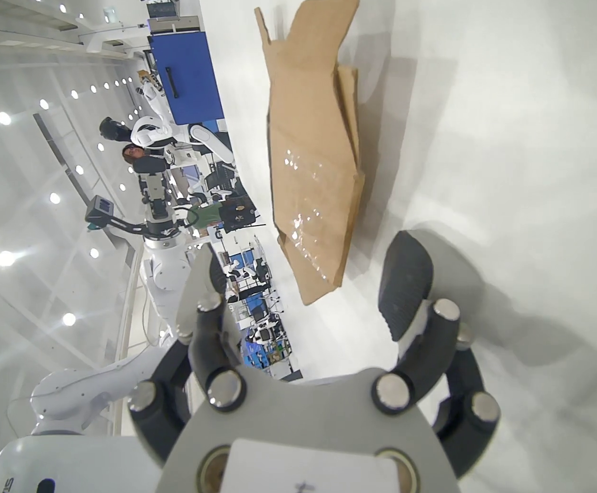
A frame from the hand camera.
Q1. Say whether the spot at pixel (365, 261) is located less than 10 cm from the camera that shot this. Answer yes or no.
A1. No.

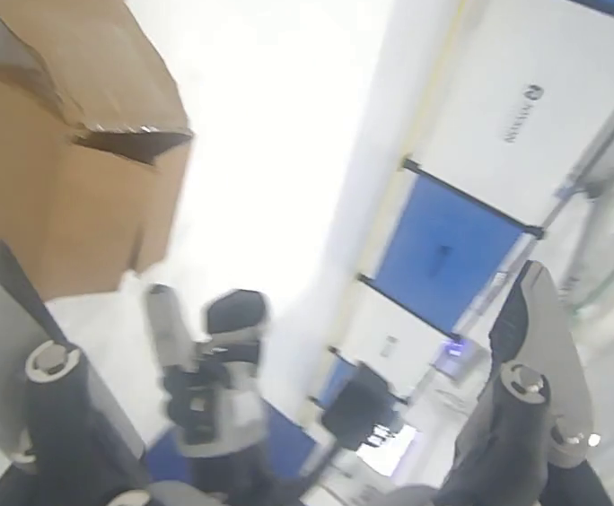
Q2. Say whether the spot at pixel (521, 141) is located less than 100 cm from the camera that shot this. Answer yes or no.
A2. No.

